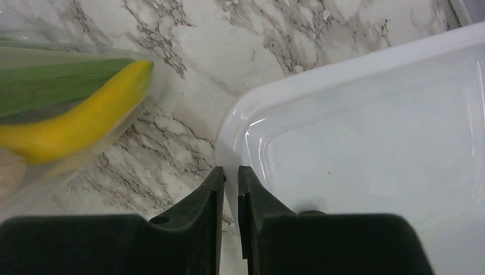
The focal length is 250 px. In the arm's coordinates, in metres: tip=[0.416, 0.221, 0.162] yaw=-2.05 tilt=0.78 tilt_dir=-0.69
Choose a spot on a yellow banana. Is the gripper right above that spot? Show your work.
Yellow banana: at (47, 140)
Going straight down, the gripper lands at: (212, 140)
Offset right in the image ≈ -0.138 m
Offset up in the image ≈ 0.013 m
Image right, in the arm's axes = (cos(yaw), sin(yaw)) = (cos(-2.05), sin(-2.05)) = (-0.461, -0.887)
Image up, in the arm's axes = (-sin(yaw), cos(yaw)) = (0.887, -0.461)
Move = offset right × image right + offset up × image up = -0.138 × (-0.461, -0.887) + 0.013 × (0.887, -0.461) = (0.075, 0.116) m
New position = tip + move = (0.416, 0.221) + (0.075, 0.116) = (0.491, 0.337) m
Length of the move = √(0.075² + 0.116²) = 0.138 m
Lined up (within 0.02 m)? 0.138 ≥ 0.02, so no
